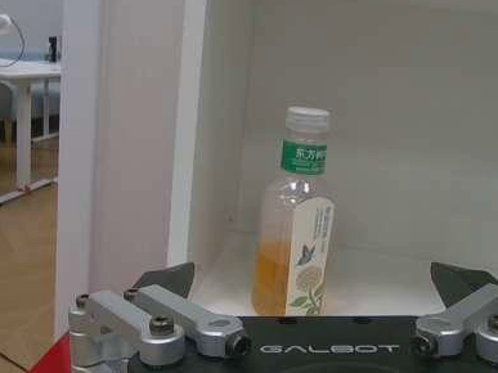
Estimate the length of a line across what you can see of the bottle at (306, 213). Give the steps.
Physical size ≈ 6.5 cm
Edge pixels: (261, 209), (332, 216)
Size in the image = sqrt((332 - 261)^2 + (216 - 209)^2) = 71 px
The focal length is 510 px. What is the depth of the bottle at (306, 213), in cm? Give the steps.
Depth = focal length * physical size / size in the image = 510 * 6.5 / 71 = 46.7 cm
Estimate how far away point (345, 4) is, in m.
0.634
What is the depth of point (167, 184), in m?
0.723
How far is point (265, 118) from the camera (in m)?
0.674
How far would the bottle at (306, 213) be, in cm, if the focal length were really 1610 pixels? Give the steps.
Depth = focal length * physical size / size in the image = 1610 * 6.5 / 71 = 147.4 cm
